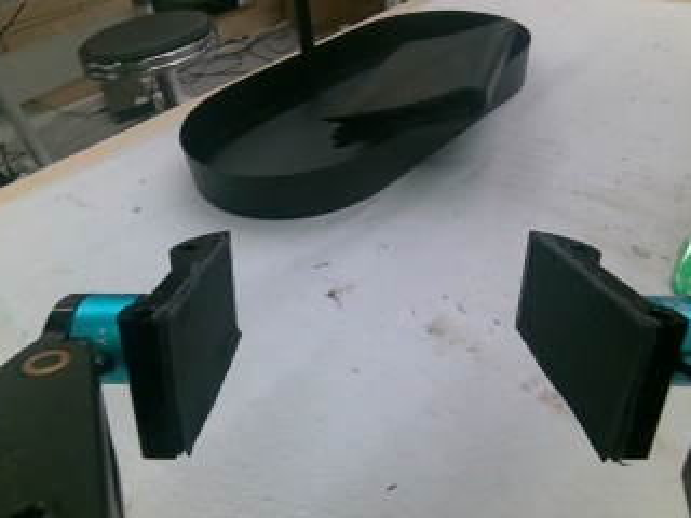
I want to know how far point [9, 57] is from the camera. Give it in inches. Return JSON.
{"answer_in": 56}

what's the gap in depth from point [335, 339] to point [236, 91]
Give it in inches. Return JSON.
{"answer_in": 6}

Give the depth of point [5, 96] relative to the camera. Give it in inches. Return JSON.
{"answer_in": 56}

